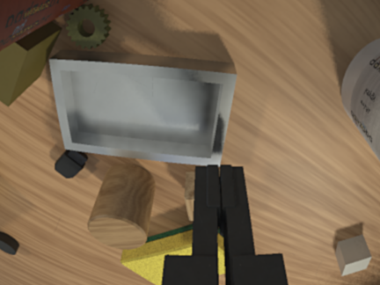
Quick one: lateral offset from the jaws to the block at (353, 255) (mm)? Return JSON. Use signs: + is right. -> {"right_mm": 154}
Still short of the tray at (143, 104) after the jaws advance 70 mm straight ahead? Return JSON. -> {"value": false}
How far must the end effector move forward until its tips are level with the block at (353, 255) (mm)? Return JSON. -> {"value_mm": 12}
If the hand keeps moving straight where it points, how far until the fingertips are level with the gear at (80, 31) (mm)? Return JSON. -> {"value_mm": 28}
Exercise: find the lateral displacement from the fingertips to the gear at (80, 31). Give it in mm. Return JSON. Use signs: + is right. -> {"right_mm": -79}
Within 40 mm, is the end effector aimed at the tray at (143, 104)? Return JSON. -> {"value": false}
